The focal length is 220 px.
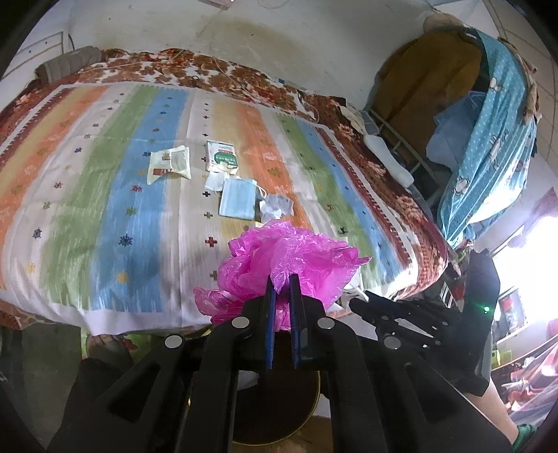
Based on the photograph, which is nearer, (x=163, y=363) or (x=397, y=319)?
(x=163, y=363)

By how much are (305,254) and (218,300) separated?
0.074 m

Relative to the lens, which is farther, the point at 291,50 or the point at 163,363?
the point at 291,50

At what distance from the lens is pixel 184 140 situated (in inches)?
18.52

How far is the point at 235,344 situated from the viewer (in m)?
0.065

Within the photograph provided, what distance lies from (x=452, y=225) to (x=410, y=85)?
886 mm

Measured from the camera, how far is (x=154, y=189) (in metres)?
0.350

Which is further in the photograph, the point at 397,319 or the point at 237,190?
the point at 237,190

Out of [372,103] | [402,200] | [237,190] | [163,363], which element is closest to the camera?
[163,363]

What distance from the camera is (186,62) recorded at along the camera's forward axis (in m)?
0.780

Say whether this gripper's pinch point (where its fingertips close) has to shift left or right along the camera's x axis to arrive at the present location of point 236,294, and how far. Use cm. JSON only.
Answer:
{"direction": "left", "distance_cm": 3.2}

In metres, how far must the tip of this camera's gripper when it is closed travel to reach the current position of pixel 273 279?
0.007

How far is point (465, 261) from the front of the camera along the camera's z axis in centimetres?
234.7

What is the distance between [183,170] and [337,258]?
356 mm

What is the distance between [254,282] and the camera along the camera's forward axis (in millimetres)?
144

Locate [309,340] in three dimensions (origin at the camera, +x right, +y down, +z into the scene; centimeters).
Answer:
(1.0, 4.0, 7.0)

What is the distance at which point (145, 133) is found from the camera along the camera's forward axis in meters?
0.428

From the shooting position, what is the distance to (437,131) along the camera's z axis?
0.813 meters

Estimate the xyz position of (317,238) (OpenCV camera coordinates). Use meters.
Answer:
(0.027, 0.007, 0.166)

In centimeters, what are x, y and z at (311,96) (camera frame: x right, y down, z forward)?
(17.7, -82.5, 112.0)

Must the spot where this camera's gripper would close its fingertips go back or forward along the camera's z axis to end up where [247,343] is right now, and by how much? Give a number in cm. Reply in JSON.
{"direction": "back", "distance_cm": 6.2}

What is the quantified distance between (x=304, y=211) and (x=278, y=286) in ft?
1.322

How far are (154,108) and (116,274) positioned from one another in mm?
546

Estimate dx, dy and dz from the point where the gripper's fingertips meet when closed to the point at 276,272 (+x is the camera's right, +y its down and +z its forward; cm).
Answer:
(-0.4, -0.8, 0.7)

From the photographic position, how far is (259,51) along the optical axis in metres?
0.883

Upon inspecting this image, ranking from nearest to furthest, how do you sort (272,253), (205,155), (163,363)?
(163,363), (272,253), (205,155)

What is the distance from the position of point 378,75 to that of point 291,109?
0.774 meters
